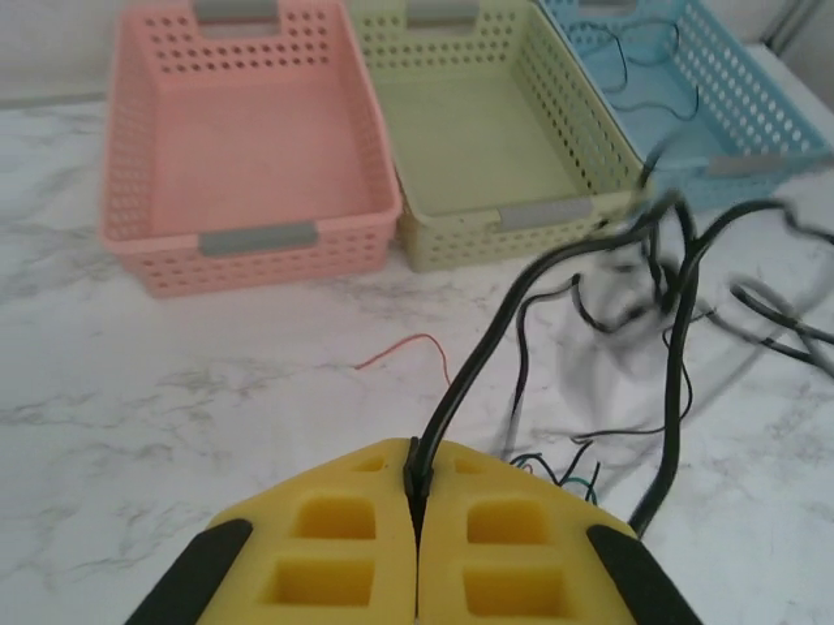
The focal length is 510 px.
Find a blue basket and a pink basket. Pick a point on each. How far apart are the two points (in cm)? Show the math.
Blue basket: at (746, 139), depth ≈ 55.3 cm
Pink basket: at (250, 169), depth ≈ 48.4 cm
Difference in the image plane ≈ 52.4 cm
Depth difference = 55.3 − 48.4 = 6.9 cm
Straight-line distance = √(difference in the image plane² + depth difference²) = √(52.4² + 6.9²) = 52.9 cm
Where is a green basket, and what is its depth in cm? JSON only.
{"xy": [514, 159], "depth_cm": 53.3}
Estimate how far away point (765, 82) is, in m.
0.526
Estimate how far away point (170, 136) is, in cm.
49.5
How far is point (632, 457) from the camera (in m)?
0.384
